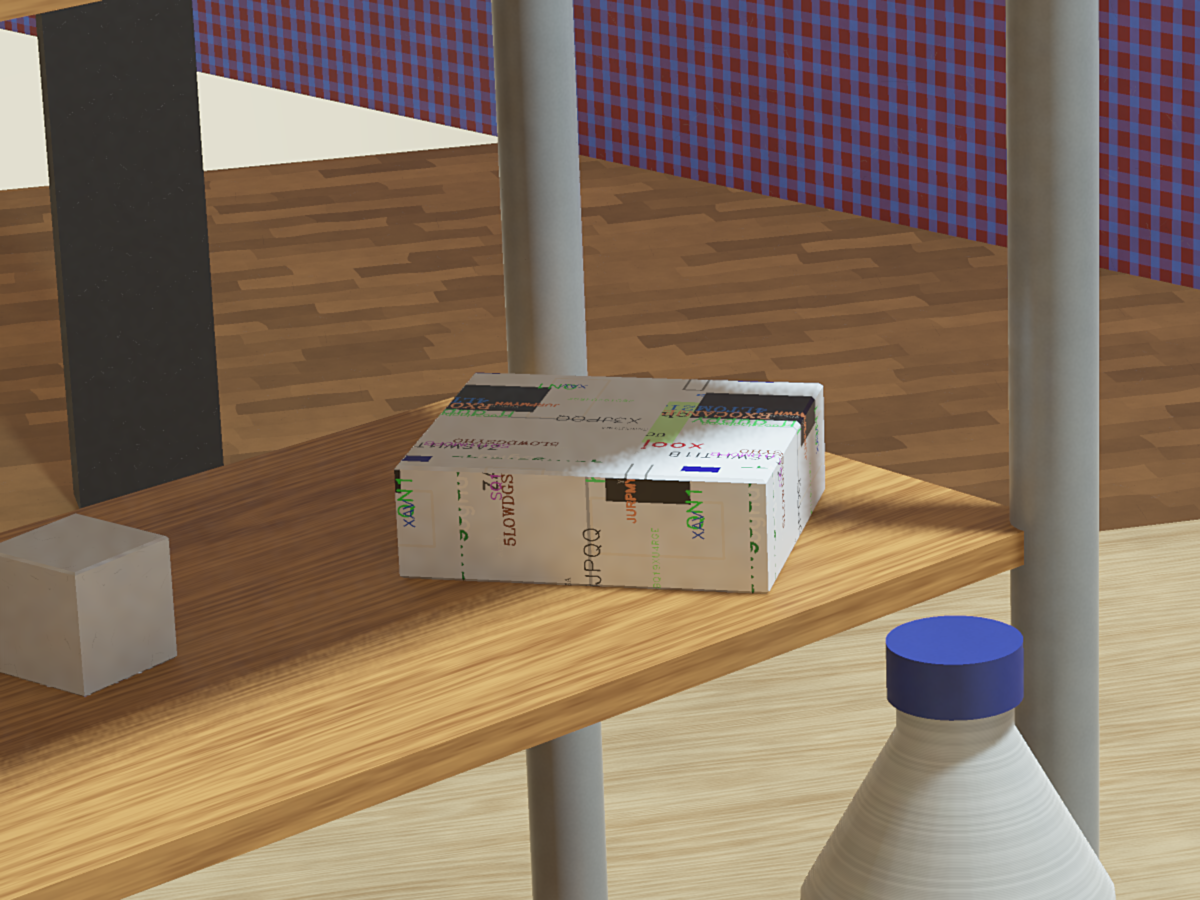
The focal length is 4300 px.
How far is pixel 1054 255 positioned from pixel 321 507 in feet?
0.64

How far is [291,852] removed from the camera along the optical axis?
52.57 inches

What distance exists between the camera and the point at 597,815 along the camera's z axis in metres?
1.20

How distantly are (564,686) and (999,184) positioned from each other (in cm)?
419.6

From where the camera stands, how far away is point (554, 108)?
1132mm

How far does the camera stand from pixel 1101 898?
37.12 inches

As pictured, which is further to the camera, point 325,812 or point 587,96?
point 587,96

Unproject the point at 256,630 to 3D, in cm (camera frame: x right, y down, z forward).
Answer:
(-7.8, 4.1, 98.1)

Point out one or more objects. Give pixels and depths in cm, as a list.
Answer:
- box [612, 482]: 99.0 cm

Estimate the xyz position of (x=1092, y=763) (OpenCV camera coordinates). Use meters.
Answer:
(0.120, 0.076, 1.045)

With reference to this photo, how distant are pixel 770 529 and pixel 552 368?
0.18 m

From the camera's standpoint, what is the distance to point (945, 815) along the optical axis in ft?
3.05

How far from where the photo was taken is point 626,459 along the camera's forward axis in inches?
39.35

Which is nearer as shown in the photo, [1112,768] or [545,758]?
[545,758]

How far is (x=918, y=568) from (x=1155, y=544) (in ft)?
1.92

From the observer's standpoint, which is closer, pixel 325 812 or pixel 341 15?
pixel 325 812

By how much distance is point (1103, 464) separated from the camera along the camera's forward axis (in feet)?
14.22

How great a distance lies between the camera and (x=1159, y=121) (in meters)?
4.89
